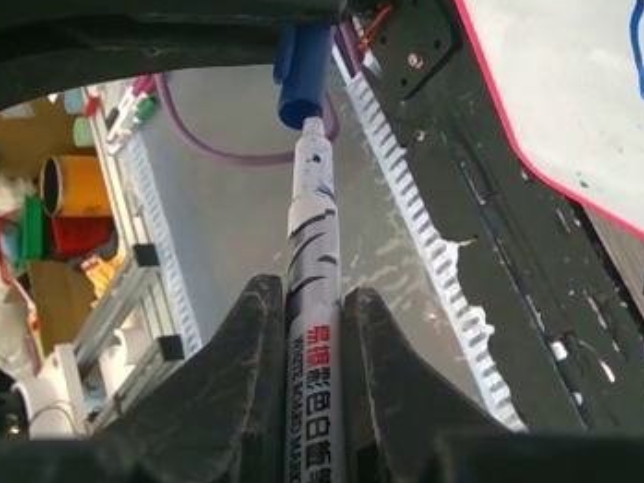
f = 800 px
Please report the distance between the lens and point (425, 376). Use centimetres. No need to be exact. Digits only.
10
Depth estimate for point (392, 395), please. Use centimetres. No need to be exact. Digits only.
9
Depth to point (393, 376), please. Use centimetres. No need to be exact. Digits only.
10
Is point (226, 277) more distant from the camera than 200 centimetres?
No.
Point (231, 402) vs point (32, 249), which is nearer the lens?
point (231, 402)
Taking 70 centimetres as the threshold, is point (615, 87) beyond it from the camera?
No.
